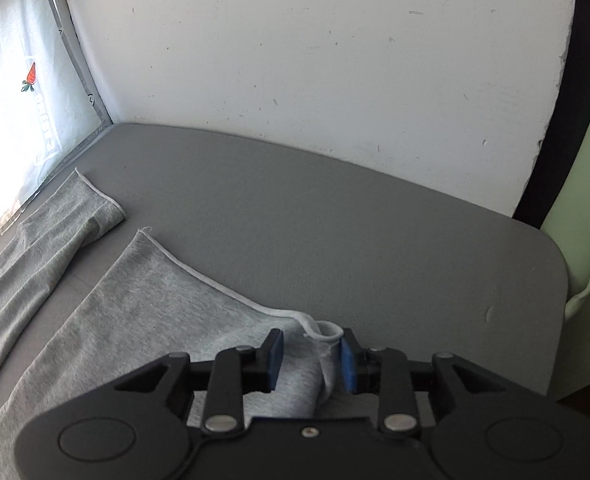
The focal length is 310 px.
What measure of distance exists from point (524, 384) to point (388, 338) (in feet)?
0.331

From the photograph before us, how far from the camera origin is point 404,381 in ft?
0.229

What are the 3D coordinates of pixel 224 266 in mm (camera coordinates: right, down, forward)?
(-56, 20, 238)

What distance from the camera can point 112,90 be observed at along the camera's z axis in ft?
1.503

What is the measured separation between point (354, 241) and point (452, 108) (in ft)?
0.422

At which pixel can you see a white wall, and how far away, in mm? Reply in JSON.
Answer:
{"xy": [306, 57], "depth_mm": 234}

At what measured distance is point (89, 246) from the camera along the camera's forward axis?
291 millimetres

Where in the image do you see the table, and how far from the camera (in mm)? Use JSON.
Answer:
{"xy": [368, 220], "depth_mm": 245}

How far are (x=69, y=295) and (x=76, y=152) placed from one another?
39.3cm

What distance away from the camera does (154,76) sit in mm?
368

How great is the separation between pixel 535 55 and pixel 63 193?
0.582 meters

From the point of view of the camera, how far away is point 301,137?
31.0 cm

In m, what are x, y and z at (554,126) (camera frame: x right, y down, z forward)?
(0.176, -0.084, 0.146)

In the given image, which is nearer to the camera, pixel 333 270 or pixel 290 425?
pixel 290 425

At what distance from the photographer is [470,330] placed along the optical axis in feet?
0.567

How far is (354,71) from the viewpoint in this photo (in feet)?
0.723

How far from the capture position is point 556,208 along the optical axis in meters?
0.187

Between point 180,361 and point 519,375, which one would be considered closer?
point 180,361

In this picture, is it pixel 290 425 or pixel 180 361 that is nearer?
pixel 290 425
